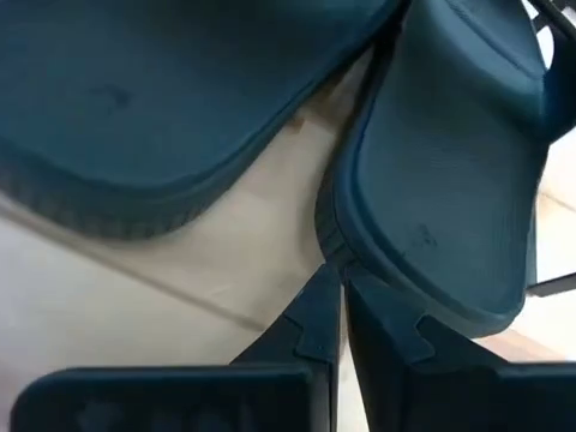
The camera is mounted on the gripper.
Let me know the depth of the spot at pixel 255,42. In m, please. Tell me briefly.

Around 0.143 metres.

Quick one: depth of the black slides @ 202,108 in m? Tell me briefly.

Estimated at 0.123 metres.

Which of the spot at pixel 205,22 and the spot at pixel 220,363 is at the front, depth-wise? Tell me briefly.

The spot at pixel 220,363, by the look of it.

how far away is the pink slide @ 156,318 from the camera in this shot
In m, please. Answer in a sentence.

I'd need a view that shows the pink slide, and this one doesn't.

